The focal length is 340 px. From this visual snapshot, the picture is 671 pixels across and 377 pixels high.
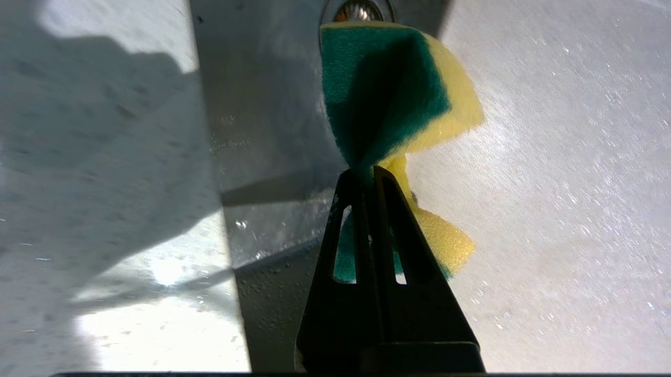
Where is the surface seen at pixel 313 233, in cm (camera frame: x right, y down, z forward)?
(-3.1, 5.5, 46.6)

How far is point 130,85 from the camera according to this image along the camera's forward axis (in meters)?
0.317

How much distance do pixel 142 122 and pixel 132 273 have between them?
15.8 cm

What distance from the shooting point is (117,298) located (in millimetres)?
353

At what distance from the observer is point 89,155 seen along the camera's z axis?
30.9cm

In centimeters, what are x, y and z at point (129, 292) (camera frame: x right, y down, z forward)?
(-21.9, 10.5, 35.8)

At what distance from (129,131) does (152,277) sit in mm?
157

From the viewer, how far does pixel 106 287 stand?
1.136ft

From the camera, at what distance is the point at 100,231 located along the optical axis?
0.333m

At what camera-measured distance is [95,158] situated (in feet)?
1.021

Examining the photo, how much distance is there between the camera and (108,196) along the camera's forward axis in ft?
1.064

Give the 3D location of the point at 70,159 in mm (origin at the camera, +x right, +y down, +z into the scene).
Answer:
(-237, -31, 301)

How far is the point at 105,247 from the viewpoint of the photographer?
1.114 ft

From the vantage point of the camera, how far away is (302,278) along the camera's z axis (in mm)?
418
